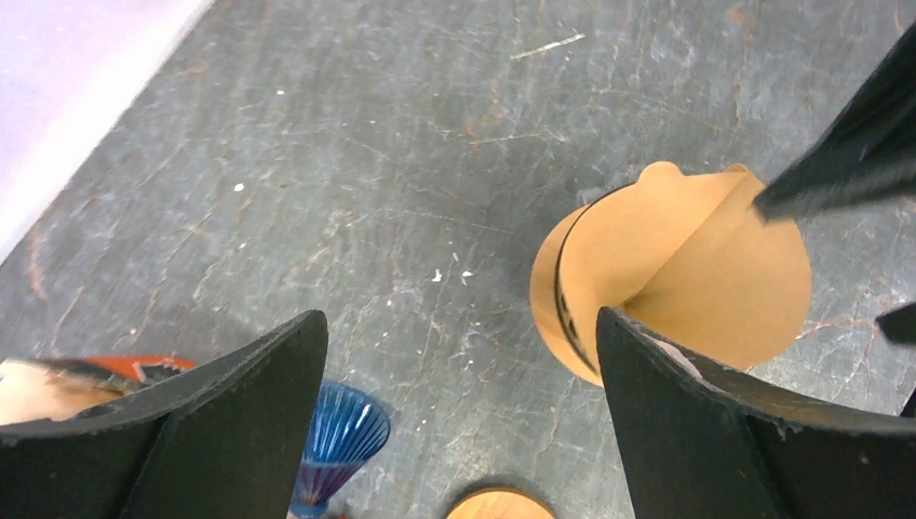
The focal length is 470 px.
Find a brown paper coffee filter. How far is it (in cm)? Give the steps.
Location: (665, 253)
Edge pixels: (532, 281), (806, 256)
Span in pixels = √((806 − 532)² + (281 − 256)²) = 275 px
Real span ≈ 14.1 cm
Depth = focal length × real span ÷ span in pixels = 470 × 14.1 ÷ 275 = 24.1 cm
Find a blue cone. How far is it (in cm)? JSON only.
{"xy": [351, 424], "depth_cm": 36.6}
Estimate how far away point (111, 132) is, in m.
0.449
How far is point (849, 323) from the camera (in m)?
0.361
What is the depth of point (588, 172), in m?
0.400
